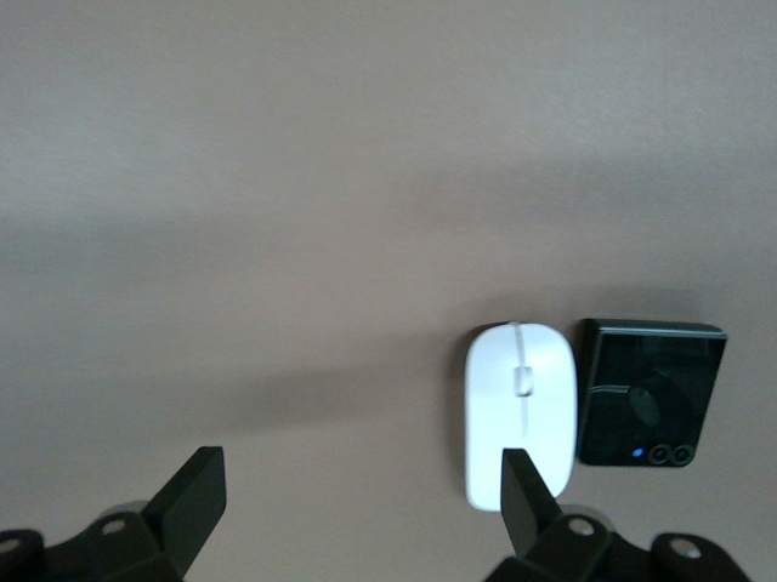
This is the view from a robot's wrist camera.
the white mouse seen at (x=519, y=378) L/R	Right
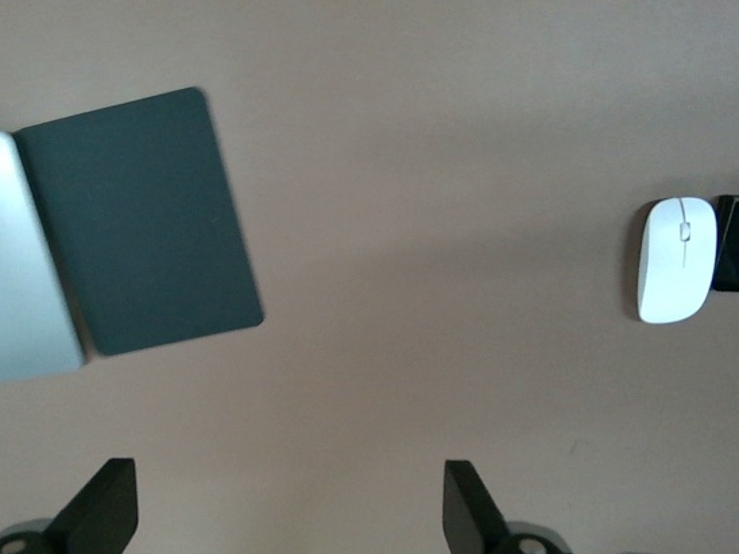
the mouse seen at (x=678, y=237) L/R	Right
